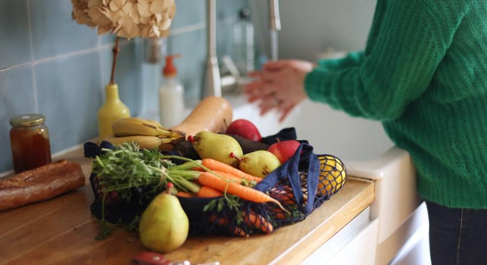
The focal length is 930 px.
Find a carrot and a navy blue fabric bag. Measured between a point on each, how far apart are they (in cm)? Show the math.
Carrot: at (236, 189), depth ≈ 155.5 cm
Navy blue fabric bag: at (249, 216), depth ≈ 154.7 cm
Gap across the image ≈ 4.9 cm
Depth gap = 155.5 - 154.7 = 0.8 cm
Straight-line distance = √(gap across the image² + depth gap²) = √(4.9² + 0.8²) = 5.0 cm
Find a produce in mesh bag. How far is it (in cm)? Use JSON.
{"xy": [226, 194], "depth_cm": 156.2}
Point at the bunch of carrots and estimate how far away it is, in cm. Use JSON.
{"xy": [222, 186], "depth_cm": 156.2}
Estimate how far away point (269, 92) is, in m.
2.308
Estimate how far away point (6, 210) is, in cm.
169.6
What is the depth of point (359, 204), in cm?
176.5
